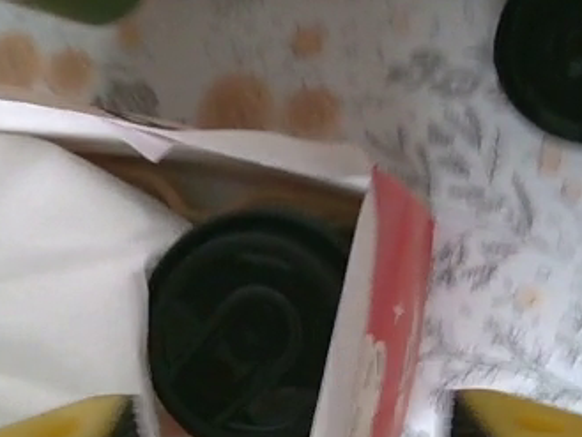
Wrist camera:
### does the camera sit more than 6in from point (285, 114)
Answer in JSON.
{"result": true}

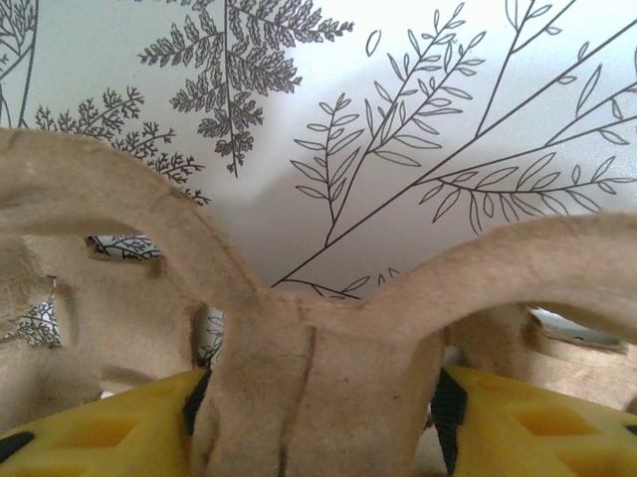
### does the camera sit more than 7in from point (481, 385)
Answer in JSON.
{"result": false}

